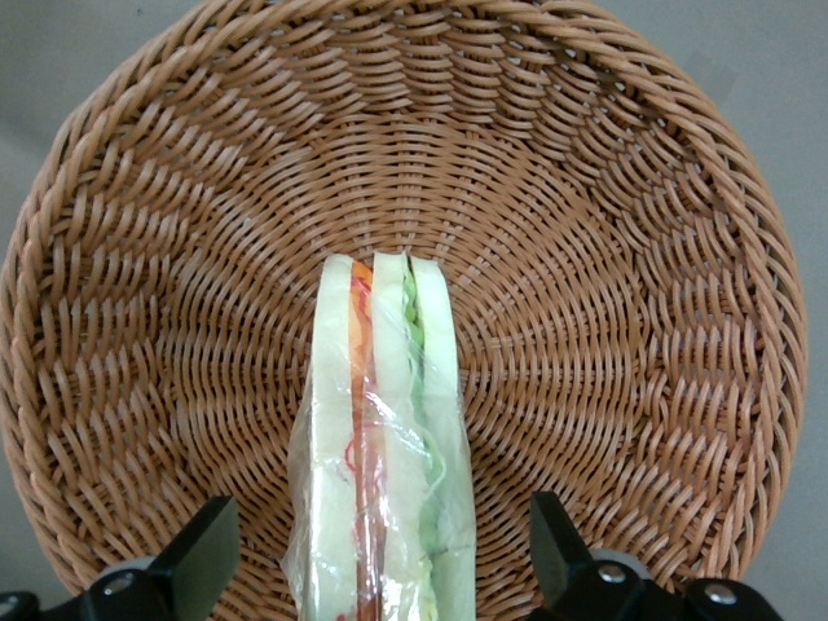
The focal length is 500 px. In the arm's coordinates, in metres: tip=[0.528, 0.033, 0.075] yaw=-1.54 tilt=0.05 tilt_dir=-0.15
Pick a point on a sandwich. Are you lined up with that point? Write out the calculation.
Sandwich: pixel (383, 439)
Spot straight below the gripper: (380, 478)
Offset right in the image ≈ 0.002 m
Offset up in the image ≈ 0.016 m
Image right, in the arm's axes = (cos(yaw), sin(yaw)) = (cos(-1.54), sin(-1.54)) = (0.031, -1.000)
Image up, in the arm's axes = (-sin(yaw), cos(yaw)) = (1.000, 0.031)
Move = offset right × image right + offset up × image up = 0.002 × (0.031, -1.000) + 0.016 × (1.000, 0.031) = (0.016, -0.002) m
New position = tip + move = (0.528, 0.033) + (0.016, -0.002) = (0.544, 0.031) m
Distance to move = √(0.016² + (-0.002)²) = 0.016 m
Lined up (within 0.02 m)? 0.016 < 0.02, so yes
